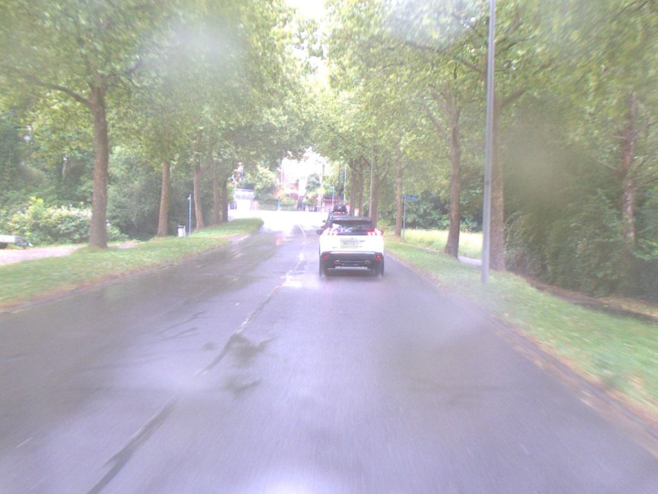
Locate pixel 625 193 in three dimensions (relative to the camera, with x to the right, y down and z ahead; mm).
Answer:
(11080, -1892, 34254)

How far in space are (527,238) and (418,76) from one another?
15140 mm

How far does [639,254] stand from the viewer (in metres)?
33.5

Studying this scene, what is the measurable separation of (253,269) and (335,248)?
7.97 ft

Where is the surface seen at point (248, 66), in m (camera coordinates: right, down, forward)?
(-3.31, -7.07, 38.38)

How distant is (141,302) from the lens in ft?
53.6

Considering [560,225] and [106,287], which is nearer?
[106,287]

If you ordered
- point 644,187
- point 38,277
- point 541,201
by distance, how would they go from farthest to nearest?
point 541,201 > point 644,187 > point 38,277

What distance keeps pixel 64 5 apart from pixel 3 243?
35314 mm

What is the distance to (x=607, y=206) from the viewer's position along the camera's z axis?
1339 inches

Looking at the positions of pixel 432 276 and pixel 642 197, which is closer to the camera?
pixel 432 276

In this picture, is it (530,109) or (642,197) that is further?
(530,109)

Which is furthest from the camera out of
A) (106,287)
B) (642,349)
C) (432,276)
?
(432,276)

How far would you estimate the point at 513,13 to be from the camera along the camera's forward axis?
94.1ft

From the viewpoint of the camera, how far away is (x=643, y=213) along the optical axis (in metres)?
34.8

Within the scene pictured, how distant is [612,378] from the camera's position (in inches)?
332

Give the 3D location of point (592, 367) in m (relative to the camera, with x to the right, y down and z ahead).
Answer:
(2.58, 1.12, 9.02)

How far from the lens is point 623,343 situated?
1015 centimetres

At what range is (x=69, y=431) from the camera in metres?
6.58

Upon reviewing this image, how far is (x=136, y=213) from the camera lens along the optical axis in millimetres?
73059

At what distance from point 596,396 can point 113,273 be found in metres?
15.6

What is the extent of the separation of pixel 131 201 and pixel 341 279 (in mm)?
53375

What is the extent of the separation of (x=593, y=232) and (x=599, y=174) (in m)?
2.35
